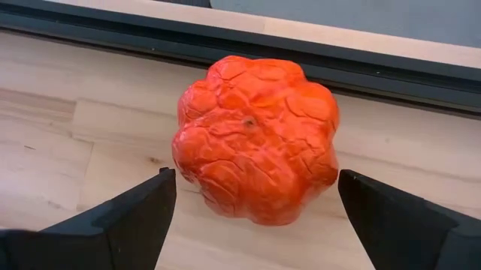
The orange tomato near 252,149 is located 2.1 centimeters from the end effector's fingertips.
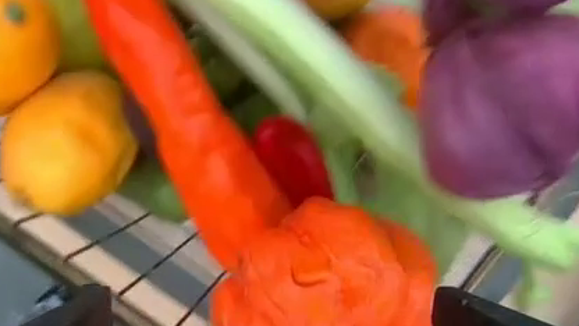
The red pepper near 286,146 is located 8.2 centimeters from the end effector's fingertips.
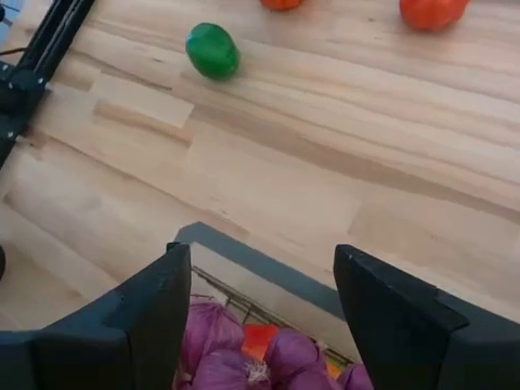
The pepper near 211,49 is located 41.5 centimeters from the end effector's fingertips.
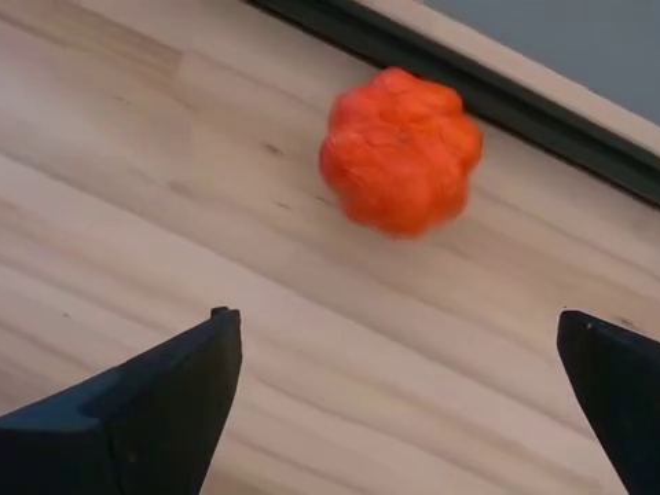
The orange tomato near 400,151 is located 10.5 centimeters from the end effector's fingertips.
